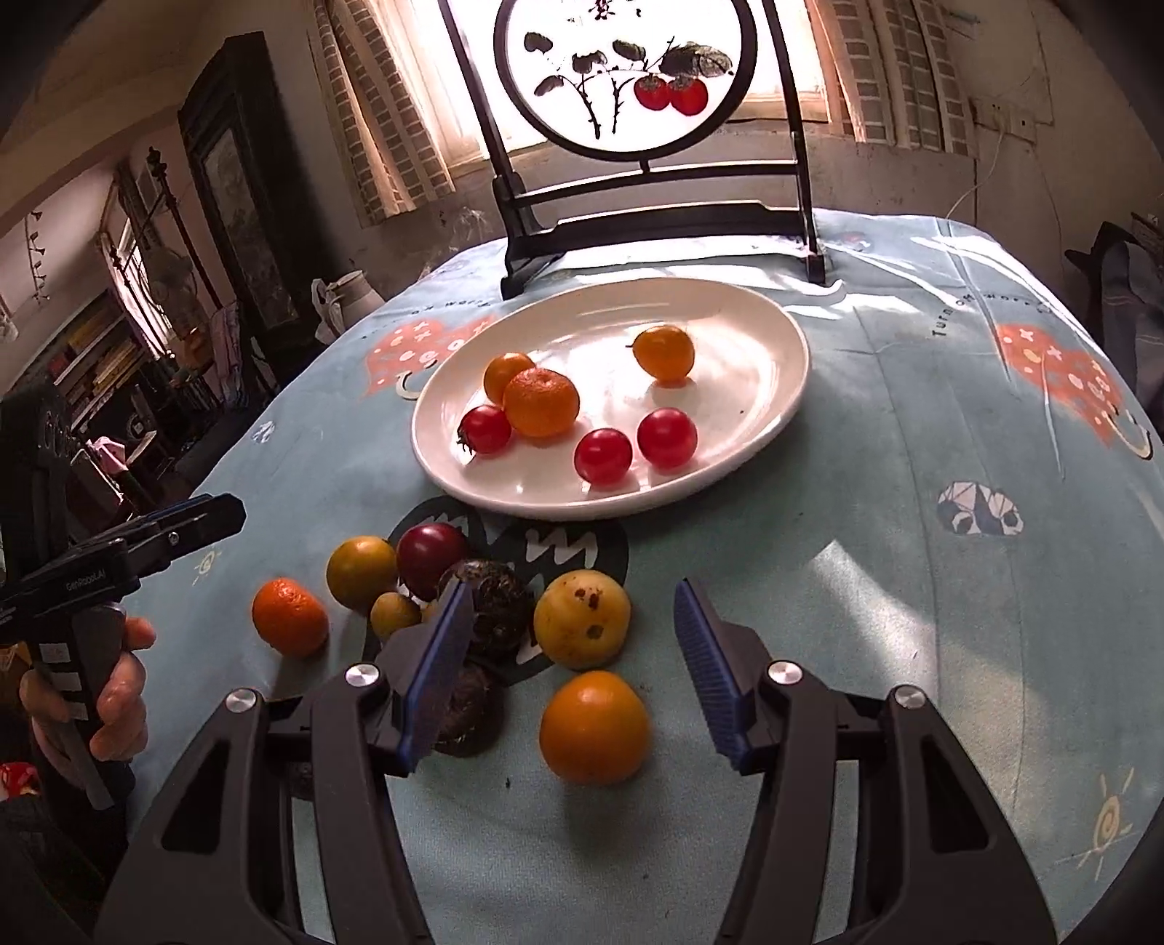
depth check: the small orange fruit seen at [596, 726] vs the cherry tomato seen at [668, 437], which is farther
The cherry tomato is more distant.
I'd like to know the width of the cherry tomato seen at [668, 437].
2.8cm
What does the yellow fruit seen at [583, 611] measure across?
Around 3.6cm across.
